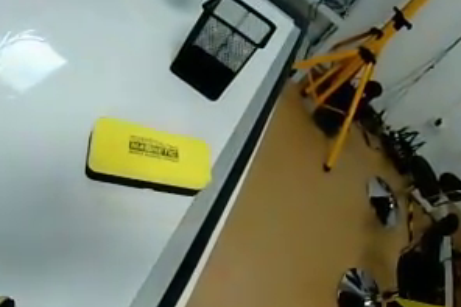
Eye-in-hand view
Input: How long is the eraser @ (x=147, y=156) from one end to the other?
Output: Approximately 10.9 centimetres
